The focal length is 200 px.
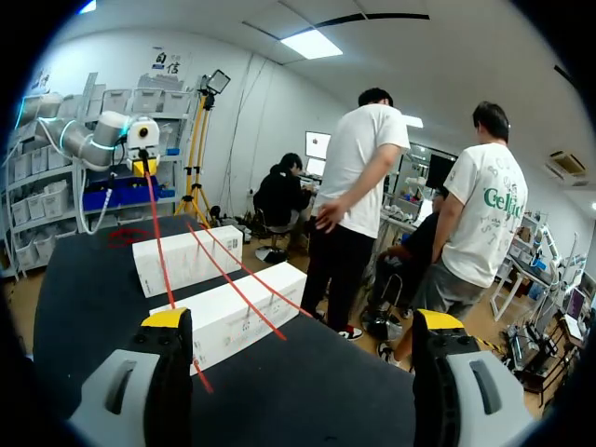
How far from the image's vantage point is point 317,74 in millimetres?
2658

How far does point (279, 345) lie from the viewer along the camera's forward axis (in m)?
0.312

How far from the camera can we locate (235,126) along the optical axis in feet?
7.724

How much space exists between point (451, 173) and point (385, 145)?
337 millimetres

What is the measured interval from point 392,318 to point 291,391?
4.923 feet

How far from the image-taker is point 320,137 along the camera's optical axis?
237.0 centimetres

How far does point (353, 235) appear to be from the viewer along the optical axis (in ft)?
2.702

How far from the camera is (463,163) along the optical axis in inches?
22.67

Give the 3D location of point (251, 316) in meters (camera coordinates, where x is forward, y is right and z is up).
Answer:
(0.274, -0.079, -0.136)

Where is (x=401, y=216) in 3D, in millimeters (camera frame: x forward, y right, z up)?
(1624, 894, 102)

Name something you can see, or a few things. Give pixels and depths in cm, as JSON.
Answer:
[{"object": "blocks", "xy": [237, 318], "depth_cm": 24.9}]

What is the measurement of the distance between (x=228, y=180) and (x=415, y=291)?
2616mm

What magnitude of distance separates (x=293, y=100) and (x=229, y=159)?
159.1cm

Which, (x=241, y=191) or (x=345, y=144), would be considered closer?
(x=345, y=144)

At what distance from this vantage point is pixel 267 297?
0.953ft

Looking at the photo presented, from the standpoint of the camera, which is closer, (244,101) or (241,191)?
(244,101)

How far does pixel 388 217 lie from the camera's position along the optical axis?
1.640 metres

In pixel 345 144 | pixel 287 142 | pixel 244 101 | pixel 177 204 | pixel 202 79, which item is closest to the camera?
pixel 345 144
